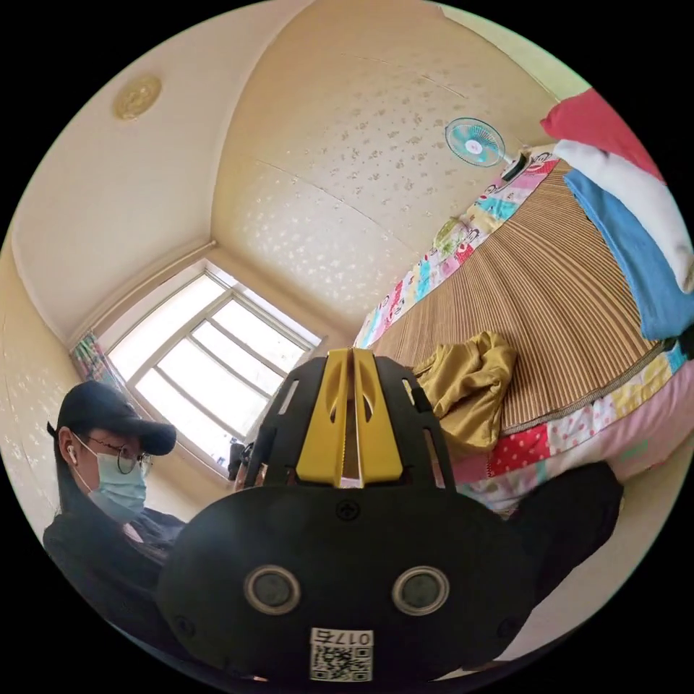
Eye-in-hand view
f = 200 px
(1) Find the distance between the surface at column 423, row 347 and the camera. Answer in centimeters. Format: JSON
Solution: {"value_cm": 70}
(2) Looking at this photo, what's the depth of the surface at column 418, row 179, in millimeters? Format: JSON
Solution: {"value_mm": 1093}
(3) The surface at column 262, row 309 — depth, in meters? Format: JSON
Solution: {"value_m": 2.37}
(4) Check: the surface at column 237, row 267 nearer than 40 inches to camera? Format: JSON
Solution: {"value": false}
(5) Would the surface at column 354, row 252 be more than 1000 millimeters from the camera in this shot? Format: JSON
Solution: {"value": true}
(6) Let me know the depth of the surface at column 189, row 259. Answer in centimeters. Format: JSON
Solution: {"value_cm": 200}
